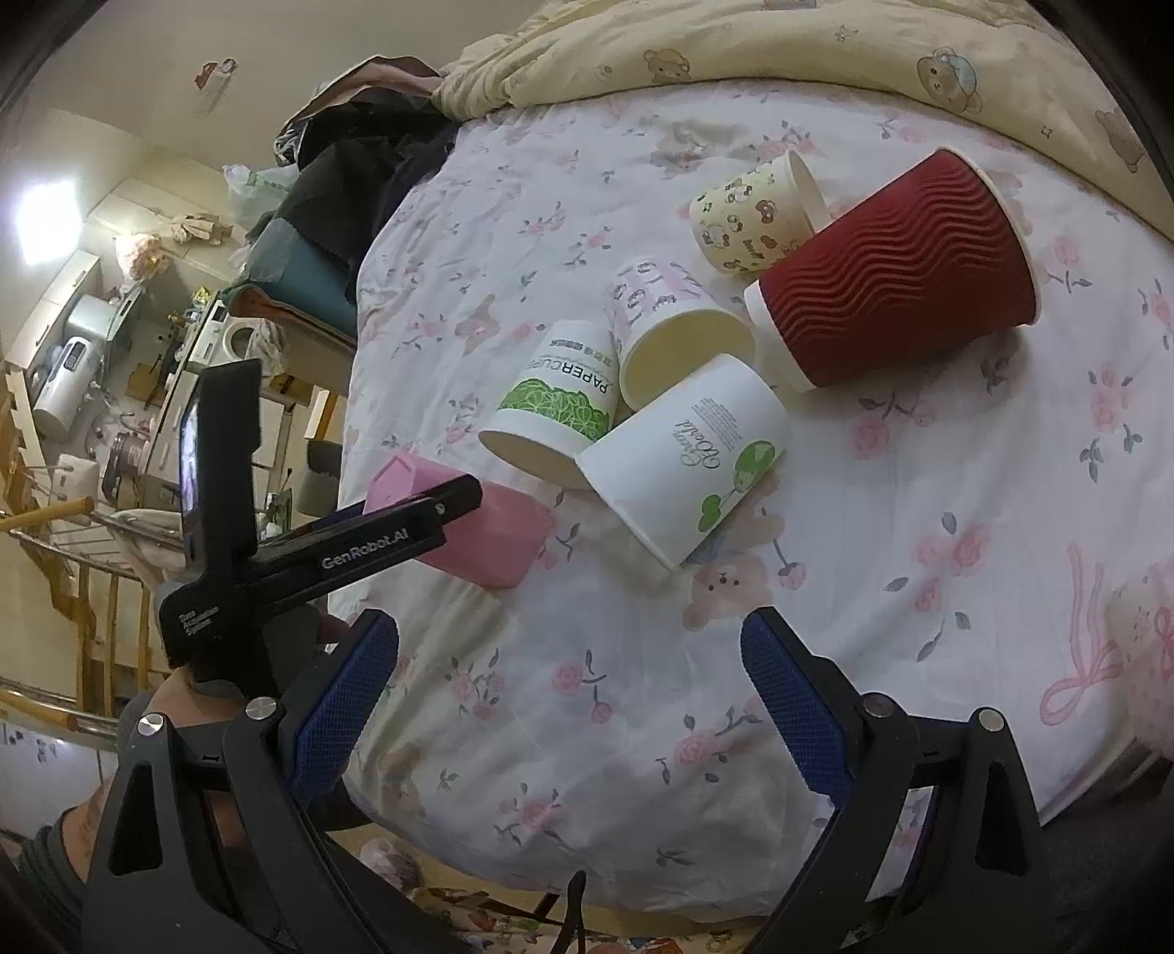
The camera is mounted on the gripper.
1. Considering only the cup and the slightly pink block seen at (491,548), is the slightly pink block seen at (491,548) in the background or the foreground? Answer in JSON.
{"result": "the background"}
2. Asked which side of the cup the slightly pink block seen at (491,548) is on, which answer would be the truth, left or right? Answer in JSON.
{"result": "left"}
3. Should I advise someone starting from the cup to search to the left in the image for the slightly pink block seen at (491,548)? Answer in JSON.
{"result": "yes"}
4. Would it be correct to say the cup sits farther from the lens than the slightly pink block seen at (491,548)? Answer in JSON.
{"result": "no"}
